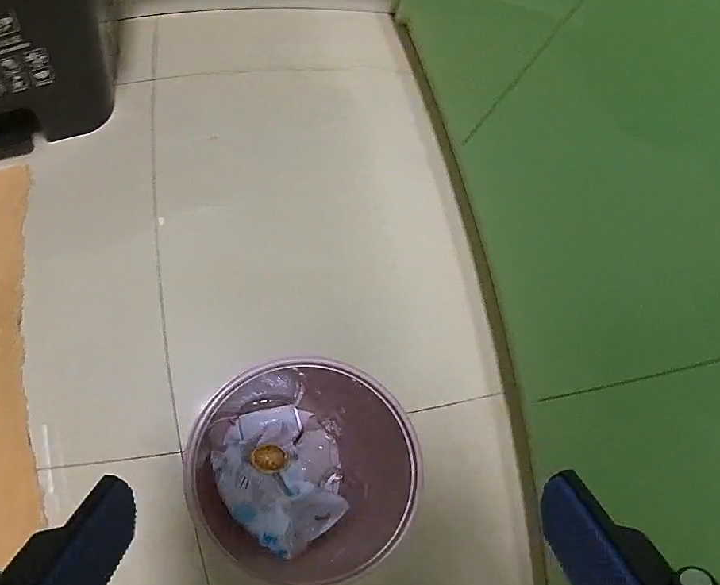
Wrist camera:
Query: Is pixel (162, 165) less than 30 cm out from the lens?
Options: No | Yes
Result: No
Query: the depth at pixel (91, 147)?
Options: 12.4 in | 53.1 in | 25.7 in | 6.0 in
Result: 25.7 in
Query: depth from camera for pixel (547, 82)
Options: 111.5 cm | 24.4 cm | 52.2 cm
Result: 52.2 cm
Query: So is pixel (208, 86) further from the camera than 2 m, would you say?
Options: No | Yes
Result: No
